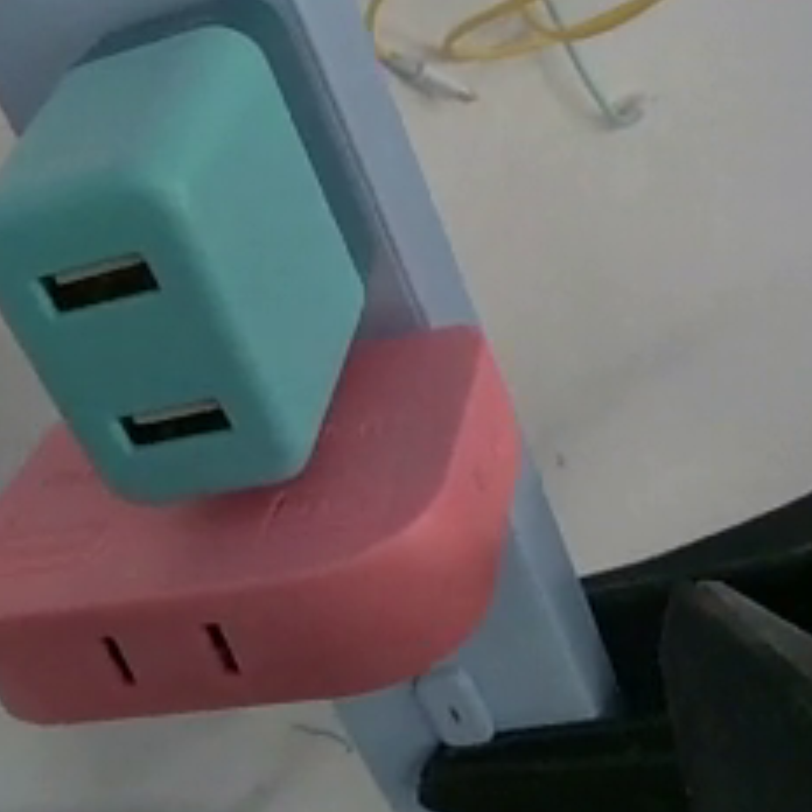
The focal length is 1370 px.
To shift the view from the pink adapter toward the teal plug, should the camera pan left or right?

left

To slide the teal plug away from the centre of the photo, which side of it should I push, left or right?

right

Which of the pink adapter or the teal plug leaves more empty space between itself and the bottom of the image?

the teal plug

